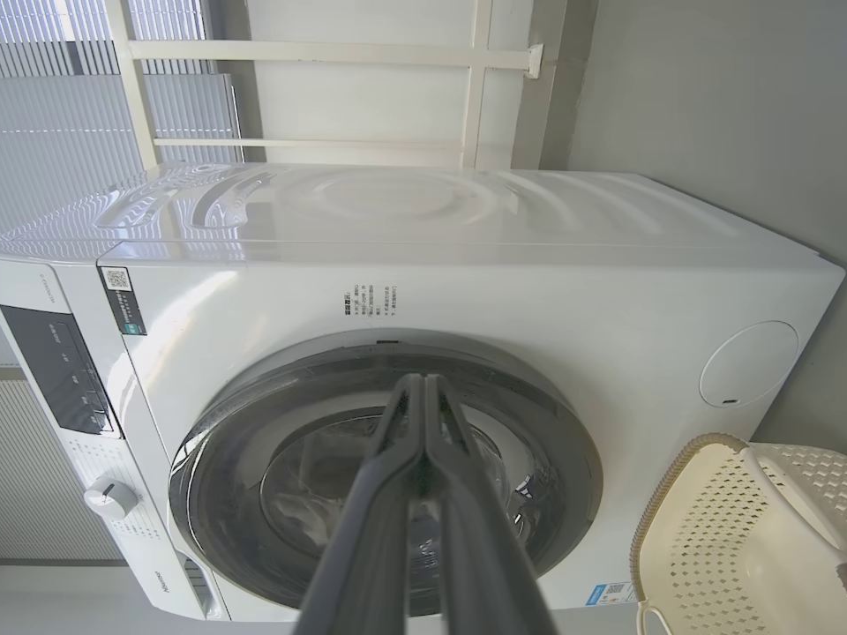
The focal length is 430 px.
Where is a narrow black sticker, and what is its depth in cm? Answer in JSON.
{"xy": [115, 274], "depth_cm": 35.8}
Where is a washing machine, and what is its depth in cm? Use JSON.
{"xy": [224, 301], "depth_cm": 37.1}
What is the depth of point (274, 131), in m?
1.13
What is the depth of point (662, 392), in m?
0.43
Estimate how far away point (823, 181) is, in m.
0.42
